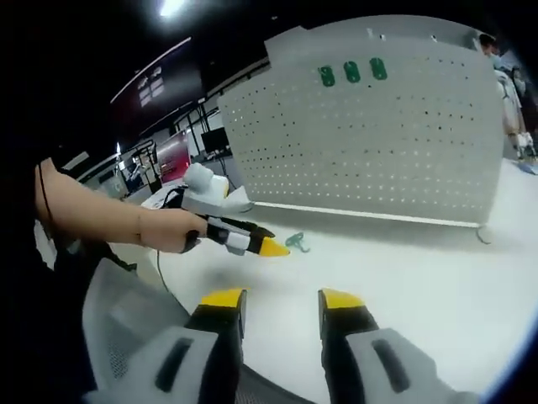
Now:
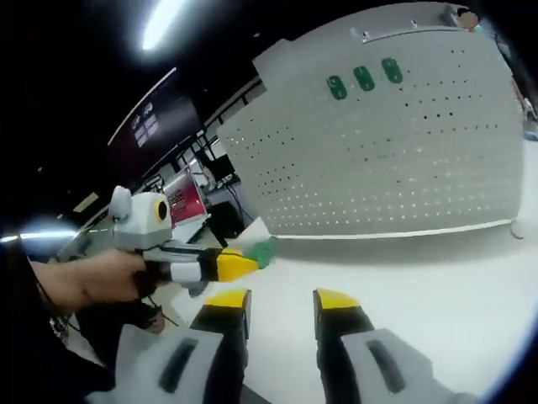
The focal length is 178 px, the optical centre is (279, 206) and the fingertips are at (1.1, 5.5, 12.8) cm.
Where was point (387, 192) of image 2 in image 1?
[367, 173]
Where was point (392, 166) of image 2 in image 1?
[375, 152]
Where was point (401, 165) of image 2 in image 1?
[385, 153]
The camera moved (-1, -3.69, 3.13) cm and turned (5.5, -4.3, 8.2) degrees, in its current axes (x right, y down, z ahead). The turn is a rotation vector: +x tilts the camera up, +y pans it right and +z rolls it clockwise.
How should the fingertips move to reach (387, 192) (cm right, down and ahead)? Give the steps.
Same point in image 1: (367, 173)
Lens distortion: too large to triangulate
Estimated depth: about 28.8 cm
Right of the camera: about 20.0 cm
Down from the camera: about -2.6 cm
Offset = (right, down, depth) - fingertips = (20.0, -2.6, 28.8) - (1.1, 5.5, 12.8) = (18.9, -8.1, 16.0) cm
Between the fingers? no
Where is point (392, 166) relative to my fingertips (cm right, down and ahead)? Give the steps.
Same point in image 1: (375, 152)
Lens distortion: too large to triangulate
Estimated depth: about 25.8 cm
Right of the camera: about 19.4 cm
Down from the camera: about -7.0 cm
Offset = (right, down, depth) - fingertips = (19.4, -7.0, 25.8) - (1.1, 5.5, 12.8) = (18.3, -12.5, 13.0) cm
Between the fingers? no
